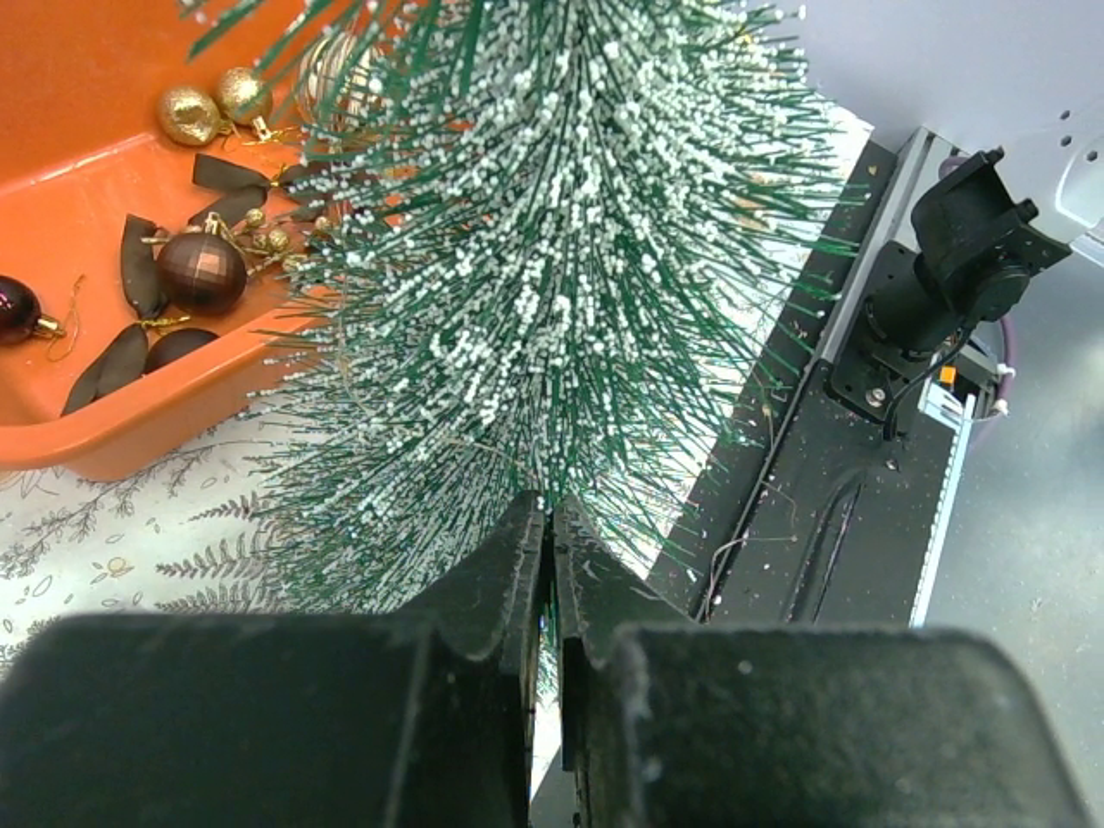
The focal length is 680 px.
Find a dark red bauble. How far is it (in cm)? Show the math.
Position in the image: (200, 268)
Edge pixels: (202, 233), (202, 314)
Size in the image = 314 − 233 = 81 px
Physical size ≈ 4.6 cm
Distance from the camera = focal length × physical size / size in the image = 680 × 4.6 / 81 = 38.6 cm
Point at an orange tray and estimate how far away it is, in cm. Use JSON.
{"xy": [87, 68], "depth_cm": 41.1}
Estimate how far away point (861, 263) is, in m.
0.587
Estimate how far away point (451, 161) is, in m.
0.115
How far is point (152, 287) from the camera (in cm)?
39.3
